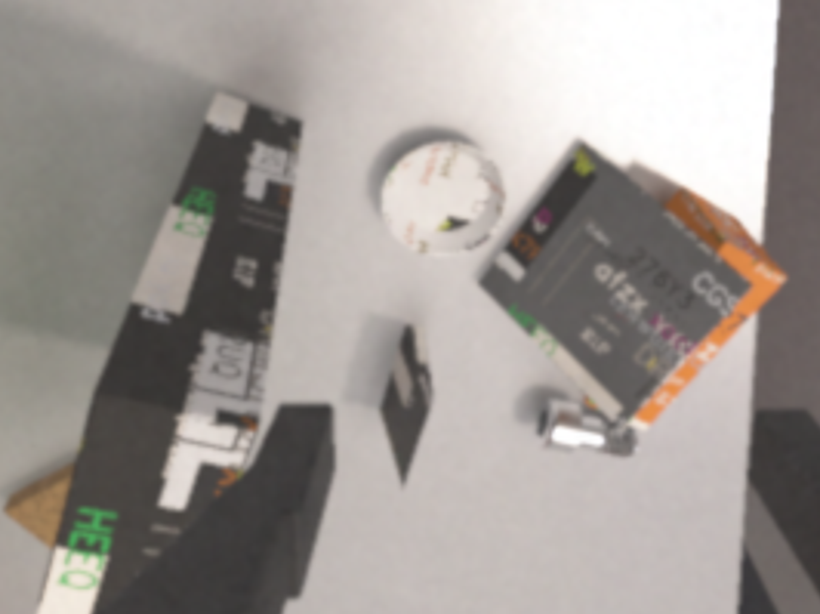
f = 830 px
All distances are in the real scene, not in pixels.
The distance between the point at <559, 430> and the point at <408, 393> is 7.6 centimeters.
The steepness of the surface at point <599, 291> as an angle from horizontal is 46 degrees.
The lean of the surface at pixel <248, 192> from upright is 0 degrees.
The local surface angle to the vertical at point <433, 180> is 90 degrees.
